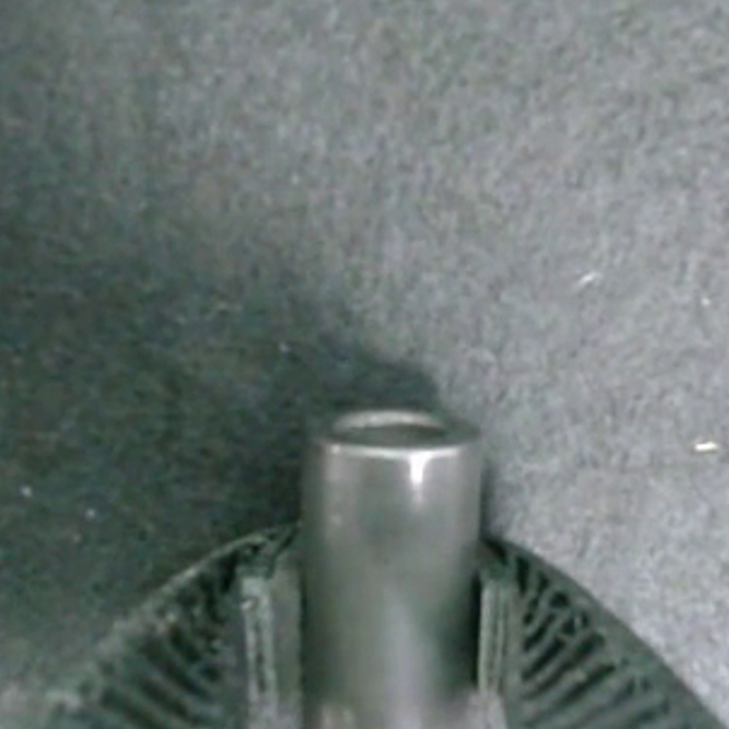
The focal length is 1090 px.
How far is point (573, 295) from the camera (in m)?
0.123
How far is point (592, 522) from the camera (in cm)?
12.7
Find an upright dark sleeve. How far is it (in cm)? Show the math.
Location: (394, 592)
Endpoints: (302, 596), (476, 596)
Apparent size = 476 − 302 = 174 px
Physical size ≈ 1.8 cm
Distance from the camera = focal length × physical size ÷ apparent size = 1090 × 1.8 ÷ 174 = 11.3 cm
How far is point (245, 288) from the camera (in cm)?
12.1
